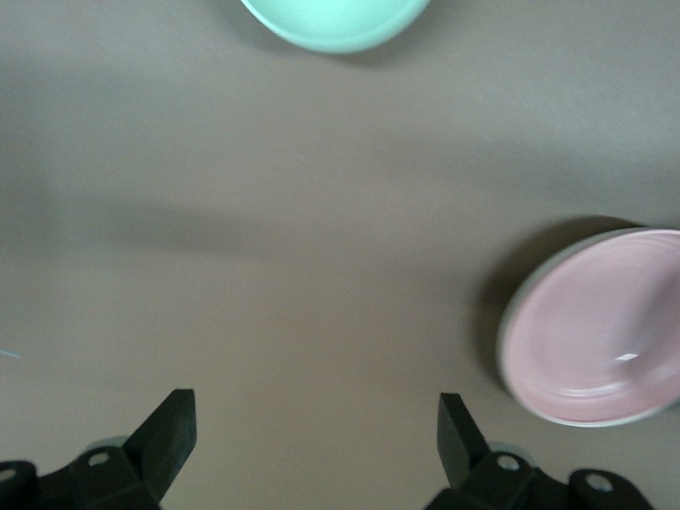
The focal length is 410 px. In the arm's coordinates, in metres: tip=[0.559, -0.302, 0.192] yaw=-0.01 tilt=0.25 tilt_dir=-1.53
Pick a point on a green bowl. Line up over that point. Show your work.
Green bowl: at (320, 26)
Going straight down, the gripper lands at: (327, 256)
Offset right in the picture ≈ 0.002 m
Offset up in the picture ≈ 0.167 m
Picture right, in the arm's axes = (cos(yaw), sin(yaw)) = (cos(-0.01), sin(-0.01)) = (1.000, -0.010)
Picture up, in the arm's axes = (-sin(yaw), cos(yaw)) = (0.010, 1.000)
Move = offset right × picture right + offset up × picture up = 0.002 × (1.000, -0.010) + 0.167 × (0.010, 1.000) = (0.004, 0.167) m
Goal = tip + move = (0.559, -0.302) + (0.004, 0.167) = (0.563, -0.135) m
Distance to move = √(0.004² + 0.167²) = 0.167 m
Lined up before the move (within 0.02 m)? 0.167 ≥ 0.02, so no
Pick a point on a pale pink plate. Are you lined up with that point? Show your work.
Pale pink plate: at (589, 345)
Going straight down, the gripper lands at: (327, 256)
Offset right in the picture ≈ 0.227 m
Offset up in the picture ≈ -0.083 m
Picture right, in the arm's axes = (cos(yaw), sin(yaw)) = (cos(-0.01), sin(-0.01)) = (1.000, -0.010)
Picture up, in the arm's axes = (-sin(yaw), cos(yaw)) = (0.010, 1.000)
Move = offset right × picture right + offset up × picture up = 0.227 × (1.000, -0.010) + (-0.083) × (0.010, 1.000) = (0.226, -0.085) m
Goal = tip + move = (0.559, -0.302) + (0.226, -0.085) = (0.785, -0.387) m
Distance to move = √(0.226² + (-0.085)²) = 0.241 m
Lined up (within 0.02 m)? 0.241 ≥ 0.02, so no
